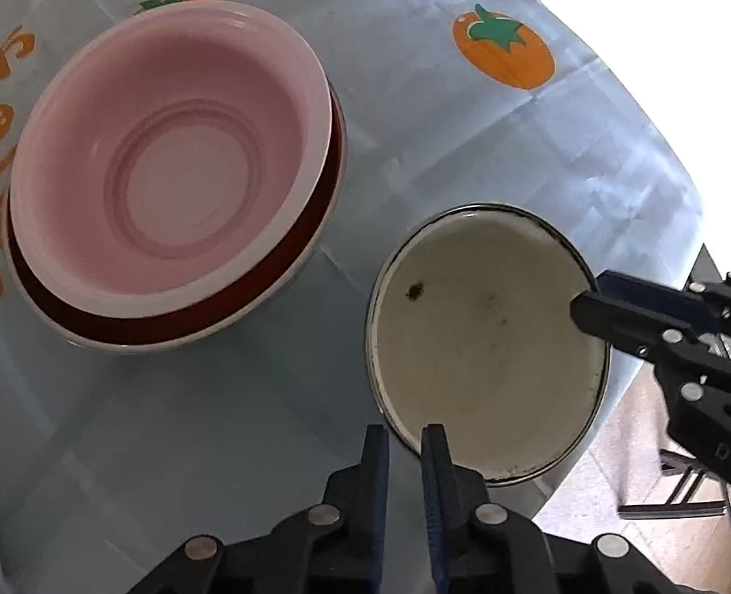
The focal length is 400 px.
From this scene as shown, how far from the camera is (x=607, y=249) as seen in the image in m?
0.214

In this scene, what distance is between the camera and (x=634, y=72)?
11.01 inches

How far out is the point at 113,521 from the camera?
13.5 cm

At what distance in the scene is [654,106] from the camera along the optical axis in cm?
27.2

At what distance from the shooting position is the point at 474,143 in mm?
206

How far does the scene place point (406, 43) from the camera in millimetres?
211

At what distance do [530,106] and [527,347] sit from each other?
16.2cm

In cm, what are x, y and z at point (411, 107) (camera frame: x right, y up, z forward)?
(2.3, 10.5, 20.1)

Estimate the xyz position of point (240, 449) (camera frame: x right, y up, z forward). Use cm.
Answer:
(-5.4, -6.3, 15.4)

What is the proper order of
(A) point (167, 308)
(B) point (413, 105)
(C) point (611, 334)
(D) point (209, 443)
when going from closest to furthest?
(A) point (167, 308) < (C) point (611, 334) < (D) point (209, 443) < (B) point (413, 105)

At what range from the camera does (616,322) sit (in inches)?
5.09

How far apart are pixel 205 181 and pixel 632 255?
0.251m

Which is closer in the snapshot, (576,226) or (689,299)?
(689,299)

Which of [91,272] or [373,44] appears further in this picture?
[373,44]

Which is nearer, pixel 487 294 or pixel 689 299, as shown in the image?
pixel 689 299

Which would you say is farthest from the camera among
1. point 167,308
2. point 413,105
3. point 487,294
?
point 413,105

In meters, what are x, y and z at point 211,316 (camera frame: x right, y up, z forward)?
(-0.043, -0.005, 0.106)

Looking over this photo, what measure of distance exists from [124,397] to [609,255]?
0.898 ft

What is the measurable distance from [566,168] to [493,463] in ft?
0.598

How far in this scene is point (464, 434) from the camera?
0.160 metres

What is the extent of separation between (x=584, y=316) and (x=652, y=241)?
0.149 meters

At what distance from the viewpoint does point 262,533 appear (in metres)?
0.148

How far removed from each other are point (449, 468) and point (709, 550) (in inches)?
97.57
